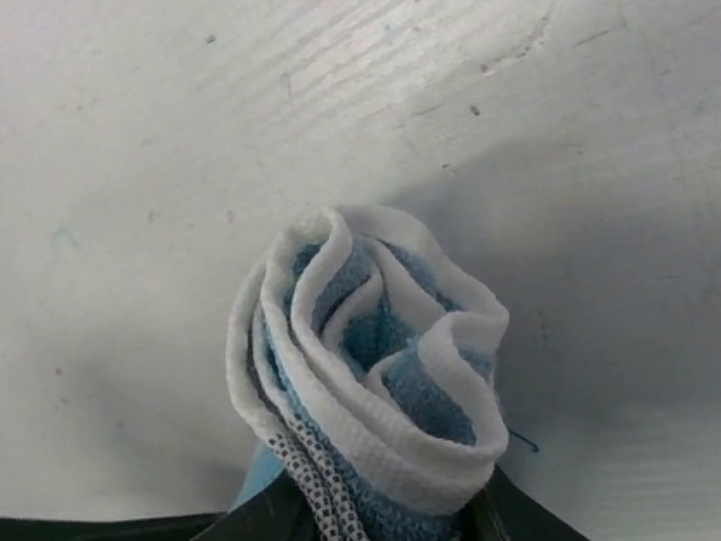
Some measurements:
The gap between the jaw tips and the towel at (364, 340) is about 32 mm.
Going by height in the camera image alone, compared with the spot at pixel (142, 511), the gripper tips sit higher.
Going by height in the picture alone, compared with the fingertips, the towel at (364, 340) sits higher.
